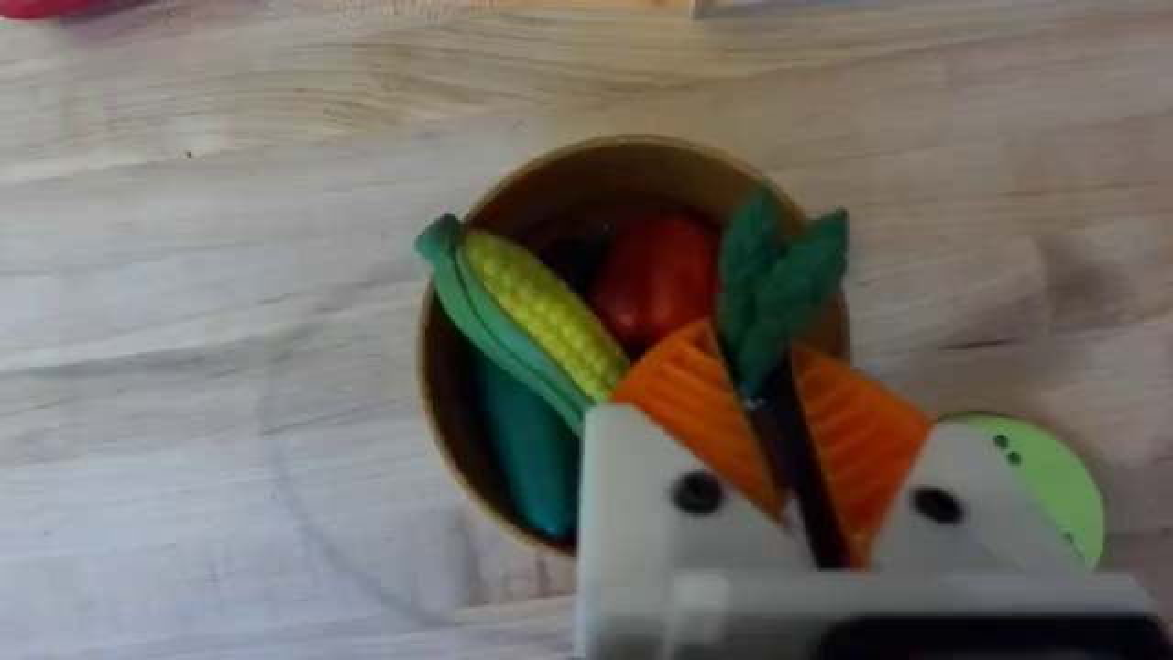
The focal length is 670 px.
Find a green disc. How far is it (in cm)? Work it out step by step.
Location: (1049, 466)
Endpoints: (989, 413), (1105, 535)
Size in the image = sqrt((1105 - 989)^2 + (535 - 413)^2) = 168 px
True size ≈ 6.8 cm
Distance = focal length * true size / size in the image = 670 * 6.8 / 168 = 27.1 cm
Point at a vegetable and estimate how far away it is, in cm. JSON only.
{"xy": [653, 292], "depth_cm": 24.4}
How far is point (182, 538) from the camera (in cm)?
31.8
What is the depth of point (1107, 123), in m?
0.302
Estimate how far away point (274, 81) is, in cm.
32.0
